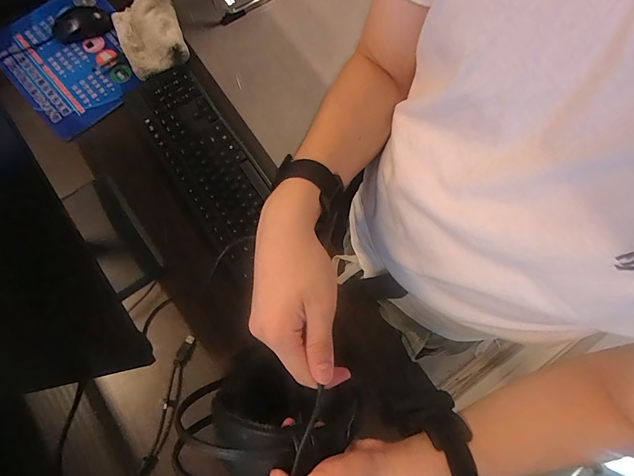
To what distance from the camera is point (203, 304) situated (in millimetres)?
589

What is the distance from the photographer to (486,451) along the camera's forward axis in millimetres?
297

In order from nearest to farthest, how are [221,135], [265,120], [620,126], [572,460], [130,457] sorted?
1. [620,126]
2. [572,460]
3. [130,457]
4. [221,135]
5. [265,120]

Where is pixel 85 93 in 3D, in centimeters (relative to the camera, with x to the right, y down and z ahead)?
(-44.7, -27.8, 70.7)

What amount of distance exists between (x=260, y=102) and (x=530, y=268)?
5.051ft

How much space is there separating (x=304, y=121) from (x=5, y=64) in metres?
1.12

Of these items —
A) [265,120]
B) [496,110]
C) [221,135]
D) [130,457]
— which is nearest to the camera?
[496,110]

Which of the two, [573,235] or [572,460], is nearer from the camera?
[573,235]

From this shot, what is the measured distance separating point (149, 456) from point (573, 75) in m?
0.66

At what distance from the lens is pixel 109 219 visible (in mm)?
645

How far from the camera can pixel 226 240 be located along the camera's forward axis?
627 mm

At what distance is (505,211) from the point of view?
0.23 meters

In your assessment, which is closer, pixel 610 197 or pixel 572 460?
pixel 610 197

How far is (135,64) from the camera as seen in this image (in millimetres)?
710

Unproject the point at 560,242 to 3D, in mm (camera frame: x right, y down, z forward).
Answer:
(136, 2, 204)

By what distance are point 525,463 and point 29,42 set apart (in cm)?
102.0

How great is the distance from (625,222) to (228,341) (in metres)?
0.52

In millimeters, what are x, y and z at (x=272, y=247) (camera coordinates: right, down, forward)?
(-34, 7, 282)

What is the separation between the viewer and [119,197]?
65.1 centimetres

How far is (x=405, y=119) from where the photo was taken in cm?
32.6

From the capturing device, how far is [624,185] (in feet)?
0.55

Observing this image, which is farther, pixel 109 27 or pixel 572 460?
pixel 109 27

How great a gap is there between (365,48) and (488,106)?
0.622ft
